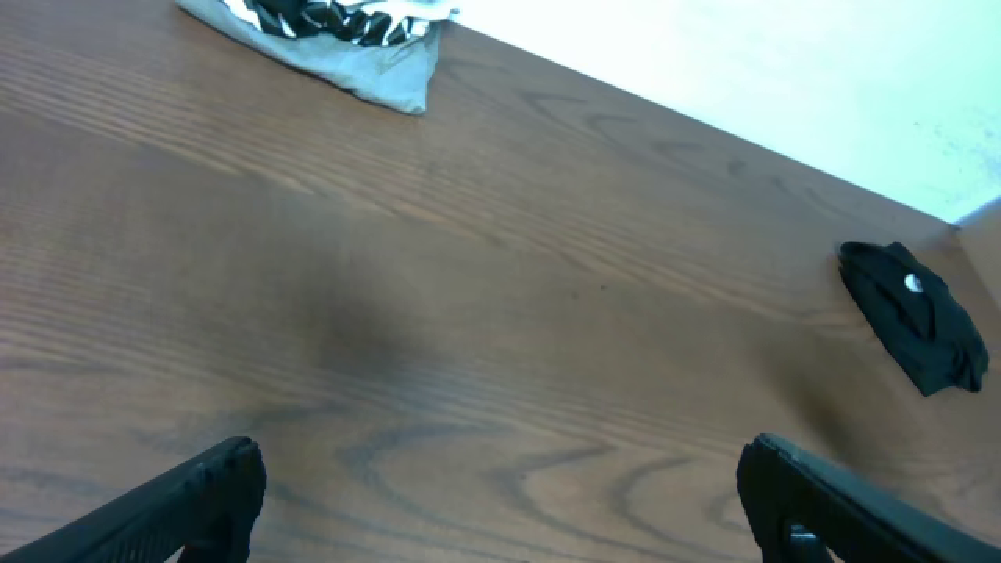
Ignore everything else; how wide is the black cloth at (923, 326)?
11.4 cm

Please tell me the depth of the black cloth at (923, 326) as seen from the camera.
63.4 cm

